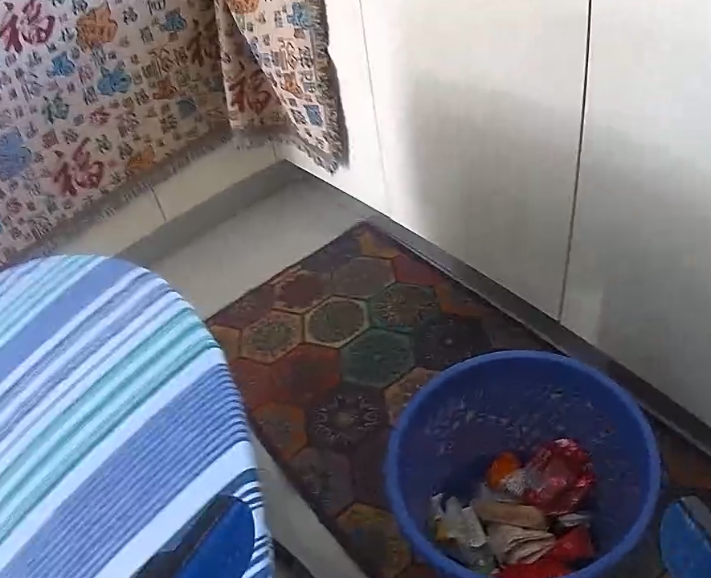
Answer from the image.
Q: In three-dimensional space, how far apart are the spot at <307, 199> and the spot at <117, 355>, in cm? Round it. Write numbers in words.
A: ninety-nine centimetres
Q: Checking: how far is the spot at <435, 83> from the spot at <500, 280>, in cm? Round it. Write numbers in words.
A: thirty-two centimetres
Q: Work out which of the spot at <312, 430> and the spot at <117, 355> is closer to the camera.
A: the spot at <117, 355>
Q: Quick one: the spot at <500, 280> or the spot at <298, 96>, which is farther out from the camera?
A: the spot at <298, 96>
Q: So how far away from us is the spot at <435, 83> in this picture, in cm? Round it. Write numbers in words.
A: sixty-four centimetres
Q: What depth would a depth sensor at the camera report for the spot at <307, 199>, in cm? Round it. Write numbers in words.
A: one hundred twenty-five centimetres
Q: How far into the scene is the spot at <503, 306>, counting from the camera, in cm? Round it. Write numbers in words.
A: eighty-four centimetres
